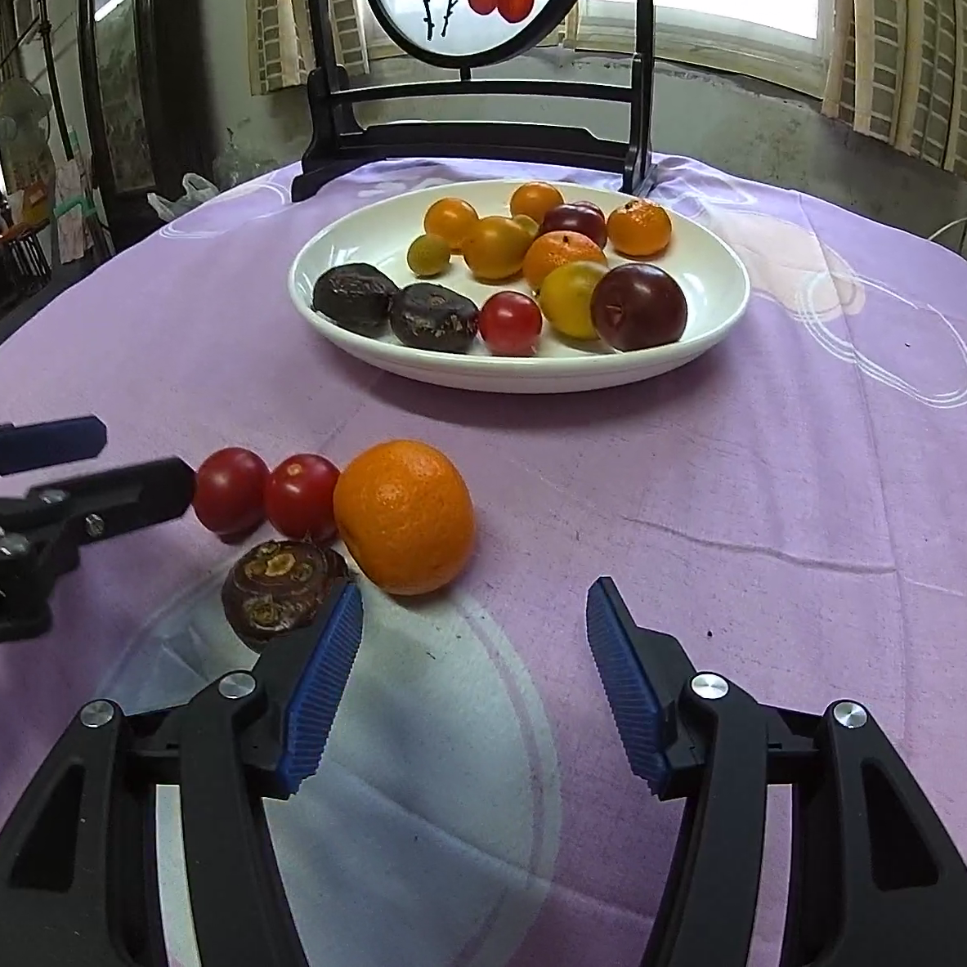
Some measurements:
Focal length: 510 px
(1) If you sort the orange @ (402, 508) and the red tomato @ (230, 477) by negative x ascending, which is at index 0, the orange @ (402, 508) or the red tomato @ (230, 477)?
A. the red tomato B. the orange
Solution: B. the orange
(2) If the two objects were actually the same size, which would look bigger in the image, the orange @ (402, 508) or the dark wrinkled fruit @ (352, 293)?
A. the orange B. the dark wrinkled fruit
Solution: A. the orange
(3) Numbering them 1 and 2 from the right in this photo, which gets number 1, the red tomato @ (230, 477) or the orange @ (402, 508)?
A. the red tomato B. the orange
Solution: B. the orange
